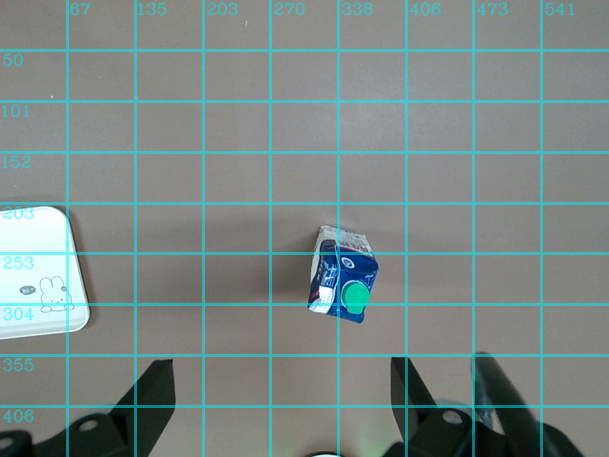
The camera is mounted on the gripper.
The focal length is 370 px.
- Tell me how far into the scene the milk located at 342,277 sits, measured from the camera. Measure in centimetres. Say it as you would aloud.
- Forty-two centimetres
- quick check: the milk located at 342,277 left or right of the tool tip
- Right
